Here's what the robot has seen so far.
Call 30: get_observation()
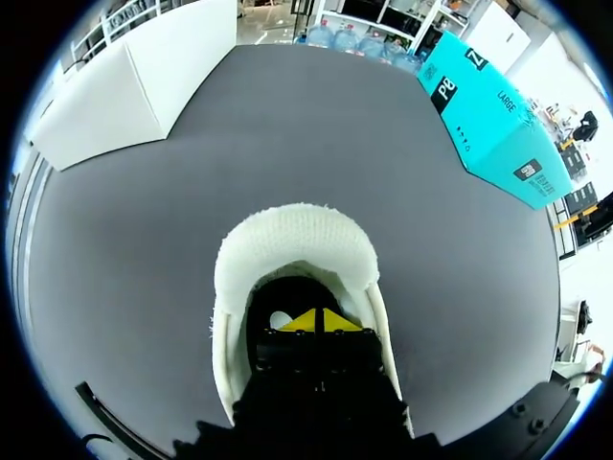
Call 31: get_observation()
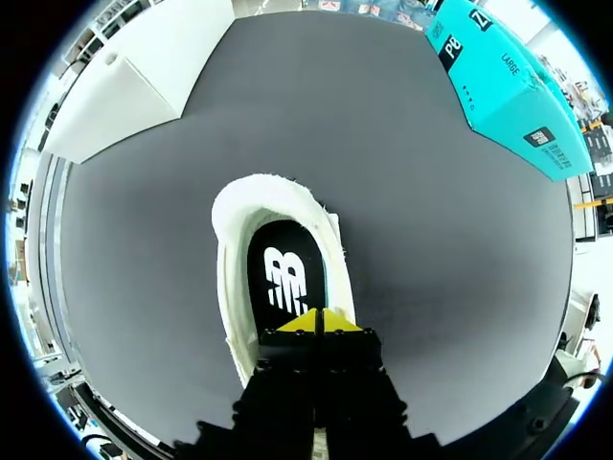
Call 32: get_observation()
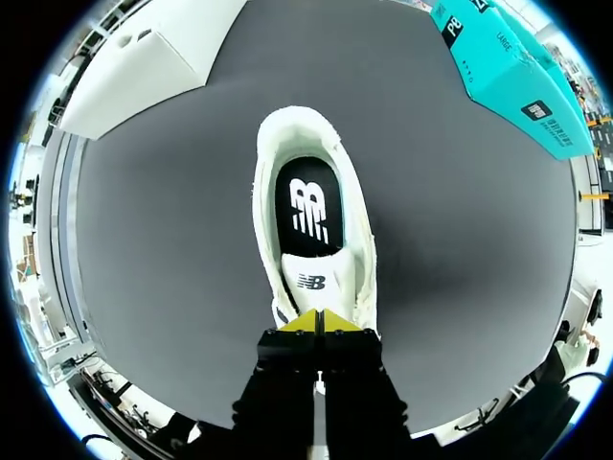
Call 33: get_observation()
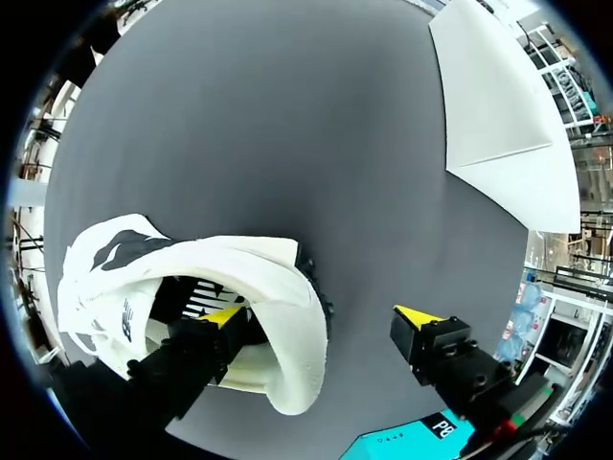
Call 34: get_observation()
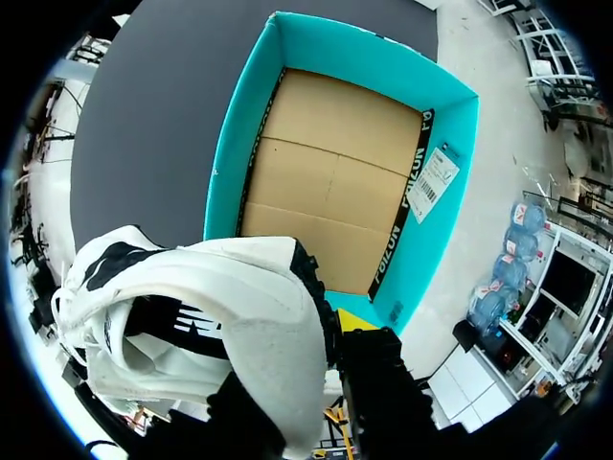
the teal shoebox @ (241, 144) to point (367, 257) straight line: 294 millimeters
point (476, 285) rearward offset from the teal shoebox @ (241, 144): 1330 millimeters
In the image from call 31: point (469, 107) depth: 190 millimeters
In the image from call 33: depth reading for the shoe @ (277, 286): 81 millimeters
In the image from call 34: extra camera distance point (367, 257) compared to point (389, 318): 83 millimeters
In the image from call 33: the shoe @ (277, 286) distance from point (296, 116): 152 millimeters
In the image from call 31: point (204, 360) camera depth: 176 millimeters
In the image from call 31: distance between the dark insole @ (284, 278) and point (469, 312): 236 millimeters
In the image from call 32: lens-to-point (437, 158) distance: 209 millimeters
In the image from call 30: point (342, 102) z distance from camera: 225 millimeters
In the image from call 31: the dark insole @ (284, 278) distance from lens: 146 millimeters
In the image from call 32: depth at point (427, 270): 221 millimeters
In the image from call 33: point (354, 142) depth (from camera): 171 millimeters
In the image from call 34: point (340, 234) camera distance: 361 millimeters
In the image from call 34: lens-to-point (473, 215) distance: 1293 millimeters
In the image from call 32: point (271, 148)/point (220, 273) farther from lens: point (220, 273)
